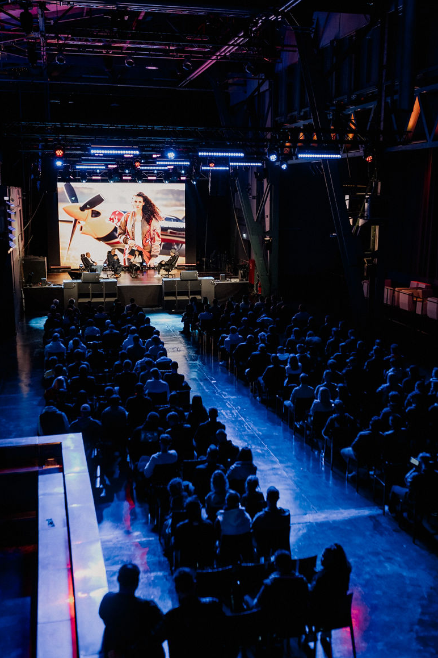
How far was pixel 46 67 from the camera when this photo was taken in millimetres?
17922

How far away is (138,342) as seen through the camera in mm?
12573

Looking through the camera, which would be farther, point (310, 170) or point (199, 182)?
point (199, 182)

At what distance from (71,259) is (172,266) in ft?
15.3

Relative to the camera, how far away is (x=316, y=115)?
15.0m

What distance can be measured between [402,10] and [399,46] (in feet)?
2.55

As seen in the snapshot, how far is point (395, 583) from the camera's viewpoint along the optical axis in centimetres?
619

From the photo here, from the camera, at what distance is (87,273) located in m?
21.2

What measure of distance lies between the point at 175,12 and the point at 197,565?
10.1 metres

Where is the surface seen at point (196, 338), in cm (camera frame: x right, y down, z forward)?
(-66, 28, 1780)

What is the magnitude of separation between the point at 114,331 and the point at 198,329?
3611mm

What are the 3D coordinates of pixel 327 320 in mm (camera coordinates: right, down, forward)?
(2616, -198, 14461)

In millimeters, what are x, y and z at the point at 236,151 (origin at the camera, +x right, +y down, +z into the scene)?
(464, -4590, 15598)

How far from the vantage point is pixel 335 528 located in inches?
287

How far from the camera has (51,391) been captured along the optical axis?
10.0 m

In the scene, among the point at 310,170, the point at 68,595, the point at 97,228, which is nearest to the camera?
the point at 68,595

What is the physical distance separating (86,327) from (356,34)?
32.3ft

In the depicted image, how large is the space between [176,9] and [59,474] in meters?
8.44

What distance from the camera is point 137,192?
1038 inches

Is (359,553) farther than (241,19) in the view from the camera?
No

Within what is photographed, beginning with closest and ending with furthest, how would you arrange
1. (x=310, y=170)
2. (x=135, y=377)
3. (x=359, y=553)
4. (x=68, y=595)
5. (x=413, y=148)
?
(x=68, y=595) → (x=359, y=553) → (x=135, y=377) → (x=413, y=148) → (x=310, y=170)

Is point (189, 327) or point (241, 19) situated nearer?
point (241, 19)

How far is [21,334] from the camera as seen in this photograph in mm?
18003
